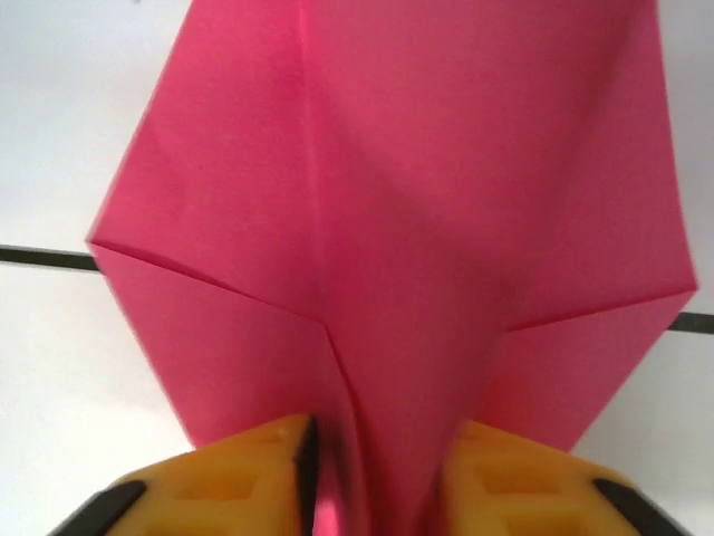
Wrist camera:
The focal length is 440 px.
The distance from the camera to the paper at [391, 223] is 7.5 cm.
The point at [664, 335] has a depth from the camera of 8.8 cm.
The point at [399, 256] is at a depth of 7.4 cm.
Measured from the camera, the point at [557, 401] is 8.5 cm away.
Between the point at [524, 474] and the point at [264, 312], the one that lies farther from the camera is the point at [264, 312].
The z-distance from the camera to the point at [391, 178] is 7.5 cm.
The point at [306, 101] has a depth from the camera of 8.4 cm.
